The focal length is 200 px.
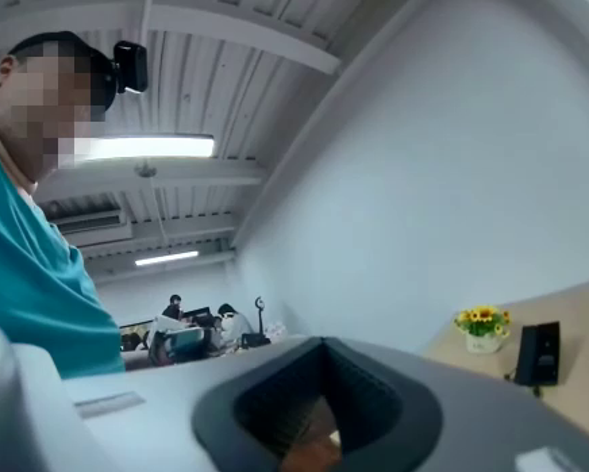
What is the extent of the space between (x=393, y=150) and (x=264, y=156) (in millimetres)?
1688

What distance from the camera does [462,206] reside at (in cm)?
80.8

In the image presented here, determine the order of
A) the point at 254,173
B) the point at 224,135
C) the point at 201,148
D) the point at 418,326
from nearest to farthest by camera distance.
the point at 418,326 → the point at 201,148 → the point at 224,135 → the point at 254,173

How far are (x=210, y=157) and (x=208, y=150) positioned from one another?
3.165 ft

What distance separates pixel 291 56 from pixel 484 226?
150.1cm

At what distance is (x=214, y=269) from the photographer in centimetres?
467.4

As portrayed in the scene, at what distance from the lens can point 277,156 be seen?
2130 mm

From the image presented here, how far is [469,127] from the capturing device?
2.316 ft

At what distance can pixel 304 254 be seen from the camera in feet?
7.04

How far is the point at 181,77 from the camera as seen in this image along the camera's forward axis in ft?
4.14

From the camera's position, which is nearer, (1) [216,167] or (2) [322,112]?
(2) [322,112]

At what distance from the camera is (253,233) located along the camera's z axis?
3405mm

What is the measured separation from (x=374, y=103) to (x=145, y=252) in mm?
4870

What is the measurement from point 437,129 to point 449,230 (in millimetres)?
546

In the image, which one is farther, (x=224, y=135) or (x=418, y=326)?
(x=224, y=135)

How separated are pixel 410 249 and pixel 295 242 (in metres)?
1.36

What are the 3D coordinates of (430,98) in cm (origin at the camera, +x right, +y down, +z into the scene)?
(70.4, -76.0, 83.8)

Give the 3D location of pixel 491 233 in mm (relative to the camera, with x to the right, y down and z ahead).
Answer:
(911, -22, 699)

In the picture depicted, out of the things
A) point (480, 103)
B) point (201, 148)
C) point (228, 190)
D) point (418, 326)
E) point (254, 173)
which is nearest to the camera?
point (480, 103)

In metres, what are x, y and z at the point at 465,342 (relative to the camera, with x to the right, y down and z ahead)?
(0.639, 0.408, 0.556)

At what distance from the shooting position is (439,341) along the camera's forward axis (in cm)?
67.7

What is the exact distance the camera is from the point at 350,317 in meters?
1.66

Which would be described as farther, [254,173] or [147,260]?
[147,260]
